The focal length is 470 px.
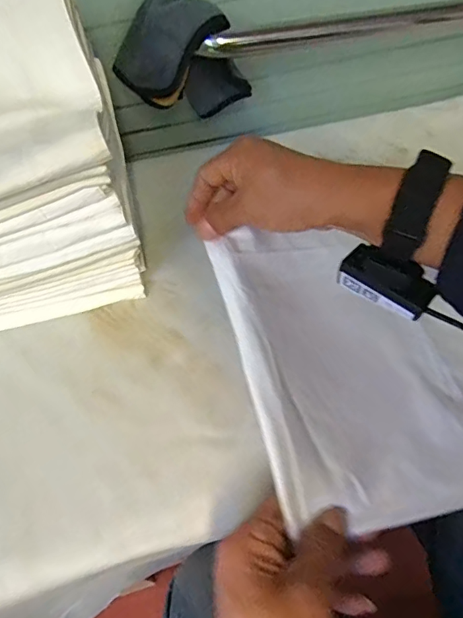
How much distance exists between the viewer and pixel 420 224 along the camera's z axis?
0.31 metres

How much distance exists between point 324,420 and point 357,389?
4.3cm

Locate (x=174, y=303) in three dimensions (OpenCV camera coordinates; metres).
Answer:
(-0.052, -0.005, 0.428)

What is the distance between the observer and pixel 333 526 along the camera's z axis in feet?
0.98

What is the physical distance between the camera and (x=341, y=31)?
461mm

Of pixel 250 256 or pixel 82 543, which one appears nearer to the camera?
pixel 82 543

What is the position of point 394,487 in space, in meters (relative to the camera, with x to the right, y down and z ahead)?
(0.112, 0.123, 0.322)

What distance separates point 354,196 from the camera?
329 mm

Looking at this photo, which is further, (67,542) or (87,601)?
(87,601)

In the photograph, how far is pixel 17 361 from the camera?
0.40 m

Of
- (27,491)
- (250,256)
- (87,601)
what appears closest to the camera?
(27,491)

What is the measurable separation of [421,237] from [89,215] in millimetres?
229

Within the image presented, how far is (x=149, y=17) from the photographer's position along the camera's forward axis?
17.31 inches

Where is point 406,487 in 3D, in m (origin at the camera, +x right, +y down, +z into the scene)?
(0.121, 0.123, 0.322)

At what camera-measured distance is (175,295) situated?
43.3 cm

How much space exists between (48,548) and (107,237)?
0.22 metres

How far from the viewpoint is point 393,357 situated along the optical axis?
387 mm

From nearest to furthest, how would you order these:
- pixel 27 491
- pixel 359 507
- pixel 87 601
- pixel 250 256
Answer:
pixel 359 507 < pixel 27 491 < pixel 250 256 < pixel 87 601

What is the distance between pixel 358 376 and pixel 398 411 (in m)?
0.04

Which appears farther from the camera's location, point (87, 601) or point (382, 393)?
point (87, 601)

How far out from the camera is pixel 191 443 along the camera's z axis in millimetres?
364

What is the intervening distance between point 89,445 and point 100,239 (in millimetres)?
157
